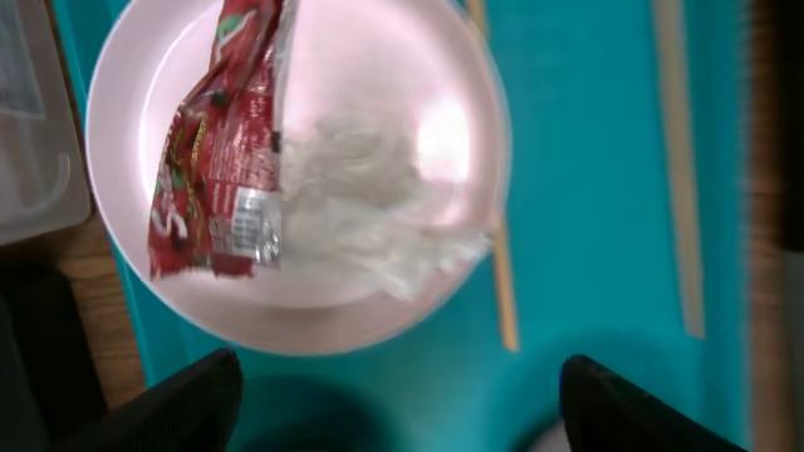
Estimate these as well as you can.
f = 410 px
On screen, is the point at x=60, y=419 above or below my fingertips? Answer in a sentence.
In the picture, the point at x=60, y=419 is below the fingertips.
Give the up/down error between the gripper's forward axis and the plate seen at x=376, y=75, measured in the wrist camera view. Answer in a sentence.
On the wrist cam picture, the plate seen at x=376, y=75 is away from where the fingers aim, vertically, by 2.0 inches up.
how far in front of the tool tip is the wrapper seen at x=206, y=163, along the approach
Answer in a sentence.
The axial distance from the jaws to the wrapper seen at x=206, y=163 is 4.1 inches.
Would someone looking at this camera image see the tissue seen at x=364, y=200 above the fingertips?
Yes.
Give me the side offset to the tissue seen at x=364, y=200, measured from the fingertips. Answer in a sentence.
The sideways correction needed to align the end effector with the tissue seen at x=364, y=200 is 0.8 inches to the left.
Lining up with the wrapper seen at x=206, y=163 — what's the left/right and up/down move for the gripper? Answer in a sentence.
The lateral and vertical move bringing the gripper in line with the wrapper seen at x=206, y=163 is 3.4 inches to the left and 0.7 inches up.
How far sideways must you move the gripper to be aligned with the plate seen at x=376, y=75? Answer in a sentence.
To be in line with the plate seen at x=376, y=75, the fingertips should slide 0.5 inches to the left.
